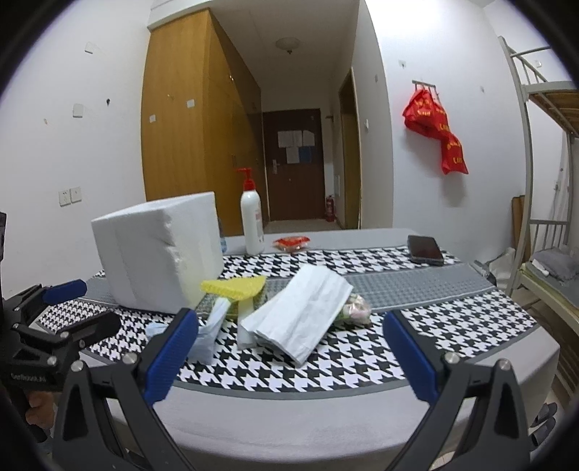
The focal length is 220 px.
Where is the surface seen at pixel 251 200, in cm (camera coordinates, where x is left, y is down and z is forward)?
(8.5, -10.1, 47.7)

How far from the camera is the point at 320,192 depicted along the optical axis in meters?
3.91

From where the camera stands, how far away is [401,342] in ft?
0.28

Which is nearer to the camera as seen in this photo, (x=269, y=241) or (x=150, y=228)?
(x=150, y=228)

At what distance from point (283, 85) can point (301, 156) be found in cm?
143.9

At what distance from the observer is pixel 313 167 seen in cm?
377.1

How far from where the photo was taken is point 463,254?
55.13 inches

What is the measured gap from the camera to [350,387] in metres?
0.17

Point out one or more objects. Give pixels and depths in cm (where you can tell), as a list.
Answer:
- white folded cloth [300, 319]: 22.4 cm
- table [325, 420]: 14.2 cm
- yellow sponge [235, 286]

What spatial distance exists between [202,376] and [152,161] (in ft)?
5.76

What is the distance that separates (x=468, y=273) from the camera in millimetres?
333

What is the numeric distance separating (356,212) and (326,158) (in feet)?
4.62

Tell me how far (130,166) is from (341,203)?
8.912 feet

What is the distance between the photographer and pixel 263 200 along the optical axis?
12.062 ft

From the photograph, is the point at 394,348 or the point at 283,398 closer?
the point at 394,348

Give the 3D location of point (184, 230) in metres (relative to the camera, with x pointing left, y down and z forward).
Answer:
(0.149, -0.022, 0.289)

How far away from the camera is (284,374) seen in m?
0.20

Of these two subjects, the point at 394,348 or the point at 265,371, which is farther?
the point at 265,371
